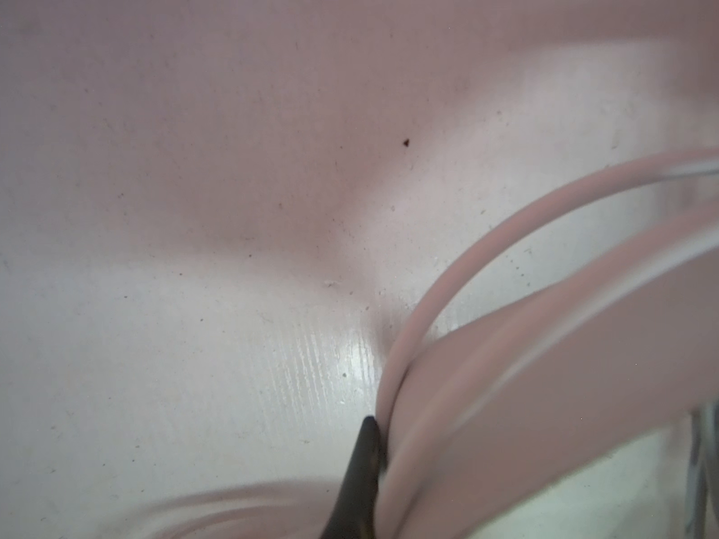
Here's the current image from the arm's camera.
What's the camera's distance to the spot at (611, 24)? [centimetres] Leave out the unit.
9
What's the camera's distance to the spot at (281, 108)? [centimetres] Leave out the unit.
10
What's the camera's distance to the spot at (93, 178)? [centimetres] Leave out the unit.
11
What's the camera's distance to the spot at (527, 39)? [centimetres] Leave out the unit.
9
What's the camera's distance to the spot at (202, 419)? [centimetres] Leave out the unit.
14
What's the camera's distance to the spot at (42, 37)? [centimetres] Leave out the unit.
9
